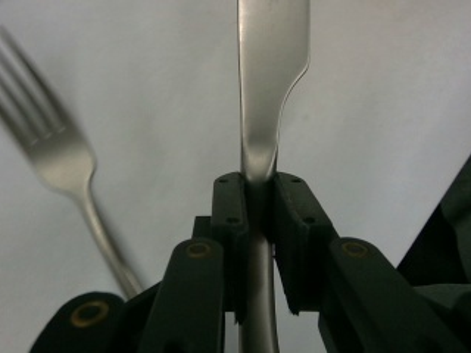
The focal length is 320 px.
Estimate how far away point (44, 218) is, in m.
0.133
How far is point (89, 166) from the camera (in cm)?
13.7
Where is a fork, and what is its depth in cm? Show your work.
Location: (33, 113)
Opposite edges: (38, 175), (86, 141)
Span in the image = sqrt((86 - 38)^2 + (175 - 141)^2) = 59 px
Physical span: about 2.4 cm
Distance from the camera = focal length * physical span / span in the image = 320 * 2.4 / 59 = 13.0 cm
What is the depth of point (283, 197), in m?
0.085
